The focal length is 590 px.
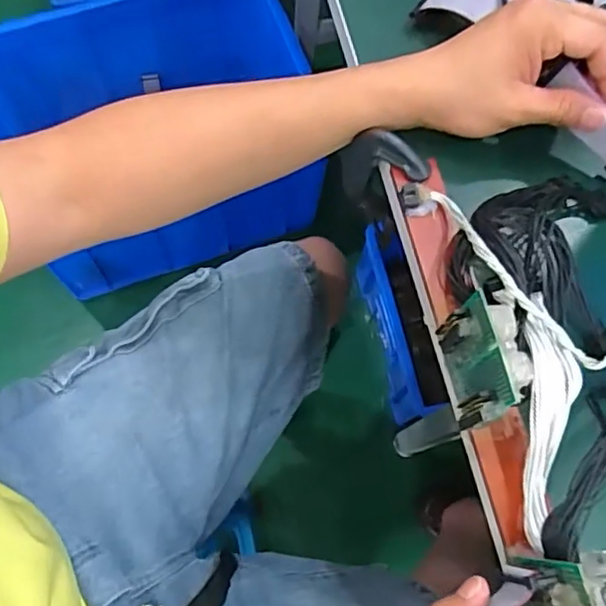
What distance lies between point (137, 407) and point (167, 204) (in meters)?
0.19

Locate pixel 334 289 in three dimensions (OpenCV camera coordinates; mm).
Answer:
(31, -12, 626)

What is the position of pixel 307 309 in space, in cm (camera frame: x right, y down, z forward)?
(0.3, 0.9, 59.8)

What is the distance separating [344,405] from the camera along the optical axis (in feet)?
3.80

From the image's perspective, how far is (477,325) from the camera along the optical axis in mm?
327

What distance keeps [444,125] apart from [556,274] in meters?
0.12

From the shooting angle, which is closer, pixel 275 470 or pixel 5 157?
pixel 5 157

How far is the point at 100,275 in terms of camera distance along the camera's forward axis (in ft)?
3.78

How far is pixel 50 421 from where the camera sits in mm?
466

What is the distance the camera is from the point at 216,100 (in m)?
0.40

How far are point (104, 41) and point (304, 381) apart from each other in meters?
0.84

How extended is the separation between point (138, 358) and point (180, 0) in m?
0.87

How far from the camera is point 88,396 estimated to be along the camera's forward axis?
1.595 ft

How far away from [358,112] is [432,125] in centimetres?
5.3

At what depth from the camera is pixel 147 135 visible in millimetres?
387

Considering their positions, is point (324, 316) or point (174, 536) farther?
point (324, 316)

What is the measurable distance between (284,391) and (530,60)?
1.205 feet

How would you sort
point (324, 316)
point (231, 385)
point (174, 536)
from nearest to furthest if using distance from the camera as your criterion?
point (174, 536)
point (231, 385)
point (324, 316)

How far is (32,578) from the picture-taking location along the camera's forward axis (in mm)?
325

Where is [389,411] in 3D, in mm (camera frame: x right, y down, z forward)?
(162, 212, 1126)

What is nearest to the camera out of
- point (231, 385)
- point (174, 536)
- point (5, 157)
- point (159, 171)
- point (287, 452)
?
point (5, 157)

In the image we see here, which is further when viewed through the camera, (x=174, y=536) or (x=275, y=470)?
(x=275, y=470)

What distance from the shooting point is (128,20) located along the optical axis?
112.6 cm
